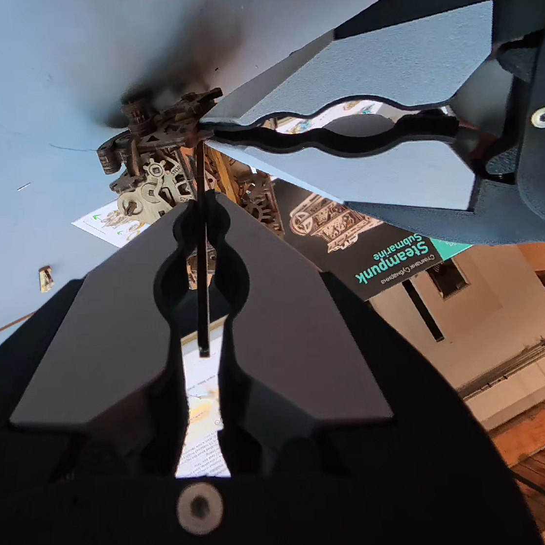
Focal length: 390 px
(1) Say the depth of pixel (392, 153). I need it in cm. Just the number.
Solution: 13.8
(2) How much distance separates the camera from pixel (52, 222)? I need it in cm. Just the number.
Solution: 24.8
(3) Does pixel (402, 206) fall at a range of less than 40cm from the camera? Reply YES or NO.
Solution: YES.
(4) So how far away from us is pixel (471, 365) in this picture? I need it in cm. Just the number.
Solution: 499.5
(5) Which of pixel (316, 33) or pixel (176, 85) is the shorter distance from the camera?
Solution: pixel (176, 85)
